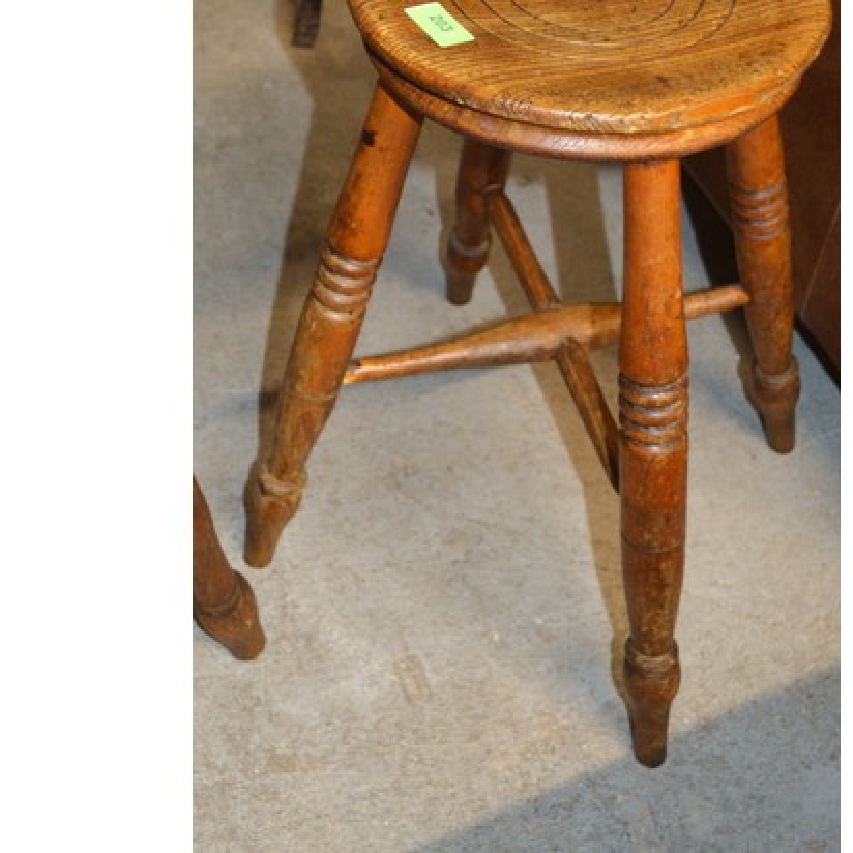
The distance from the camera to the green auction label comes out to 1.56 meters.
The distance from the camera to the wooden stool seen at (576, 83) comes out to 1.50 meters.
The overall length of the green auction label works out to 0.05 meters.
